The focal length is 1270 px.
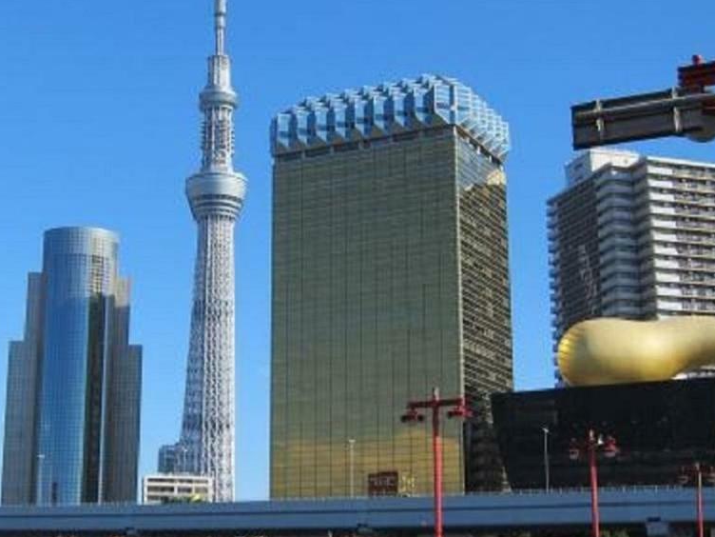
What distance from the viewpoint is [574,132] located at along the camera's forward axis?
14.3 m

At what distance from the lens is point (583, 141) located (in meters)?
14.3

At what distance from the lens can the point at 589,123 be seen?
14128 mm

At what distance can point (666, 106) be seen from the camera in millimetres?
14027

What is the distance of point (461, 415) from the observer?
194ft

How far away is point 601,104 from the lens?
46.7 ft

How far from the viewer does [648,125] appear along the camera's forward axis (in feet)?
46.3
